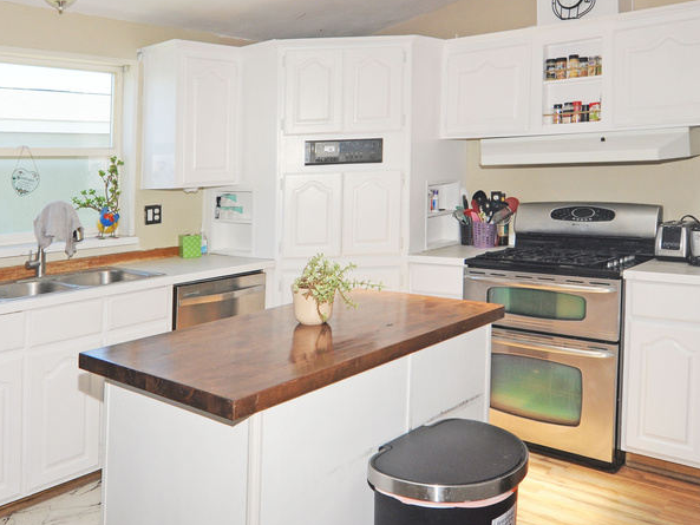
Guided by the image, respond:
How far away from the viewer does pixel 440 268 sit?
13.4 ft

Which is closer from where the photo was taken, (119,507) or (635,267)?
(119,507)

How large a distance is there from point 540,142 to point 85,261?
262 centimetres

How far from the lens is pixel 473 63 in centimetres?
423

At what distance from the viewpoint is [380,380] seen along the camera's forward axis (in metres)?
2.09

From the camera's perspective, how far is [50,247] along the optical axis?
11.6 feet

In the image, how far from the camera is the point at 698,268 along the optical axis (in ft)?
12.0

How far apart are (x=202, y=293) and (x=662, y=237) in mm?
2375

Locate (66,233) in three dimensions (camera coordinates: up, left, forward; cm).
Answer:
(14, 142, 339)

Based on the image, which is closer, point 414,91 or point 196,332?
point 196,332

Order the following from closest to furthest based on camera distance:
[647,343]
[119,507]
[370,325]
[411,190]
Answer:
[119,507], [370,325], [647,343], [411,190]

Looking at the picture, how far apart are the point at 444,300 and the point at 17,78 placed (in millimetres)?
2463

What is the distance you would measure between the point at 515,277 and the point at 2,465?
2.58 meters

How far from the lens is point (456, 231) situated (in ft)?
15.5

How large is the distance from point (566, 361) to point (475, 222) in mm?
1135

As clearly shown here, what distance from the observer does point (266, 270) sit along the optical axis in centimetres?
415

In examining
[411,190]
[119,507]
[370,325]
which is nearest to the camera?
[119,507]

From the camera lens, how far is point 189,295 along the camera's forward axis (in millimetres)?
3622

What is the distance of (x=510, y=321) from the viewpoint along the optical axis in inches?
150

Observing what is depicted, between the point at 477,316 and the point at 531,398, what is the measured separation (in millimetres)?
1481

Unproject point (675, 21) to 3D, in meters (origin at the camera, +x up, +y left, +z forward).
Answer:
(1.18, -1.57, 3.60)

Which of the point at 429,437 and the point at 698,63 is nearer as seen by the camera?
the point at 429,437

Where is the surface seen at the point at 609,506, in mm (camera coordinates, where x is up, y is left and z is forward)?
(-1038, -1093, 3276)
